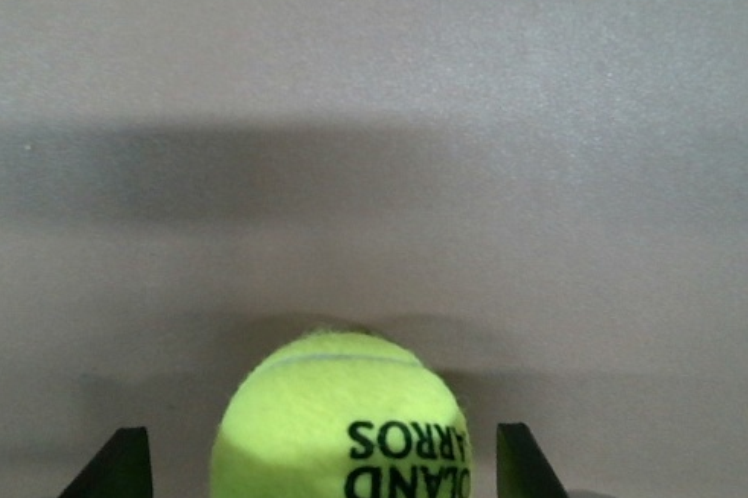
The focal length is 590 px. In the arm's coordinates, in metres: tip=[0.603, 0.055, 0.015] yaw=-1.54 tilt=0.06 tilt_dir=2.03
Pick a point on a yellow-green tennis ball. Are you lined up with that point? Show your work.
Yellow-green tennis ball: pixel (342, 460)
Spot straight below the gripper: (324, 437)
Gap right in the picture ≈ 0.008 m
Gap up in the picture ≈ 0.015 m (measured in the arm's xy plane; from this camera angle, the point appears below the landing spot)
Picture right, in the arm's axes = (cos(yaw), sin(yaw)) = (cos(-1.54), sin(-1.54)) = (0.031, -1.000)
Picture up, in the arm's axes = (-sin(yaw), cos(yaw)) = (1.000, 0.031)
Move = gap right × picture right + gap up × picture up = 0.008 × (0.031, -1.000) + 0.015 × (1.000, 0.031) = (0.015, -0.008) m
Target = tip + move = (0.603, 0.055) + (0.015, -0.008) = (0.618, 0.047) m
Length of the move = √(0.015² + (-0.008)²) = 0.017 m
Lined up (within 0.02 m)? 0.017 < 0.02, so yes
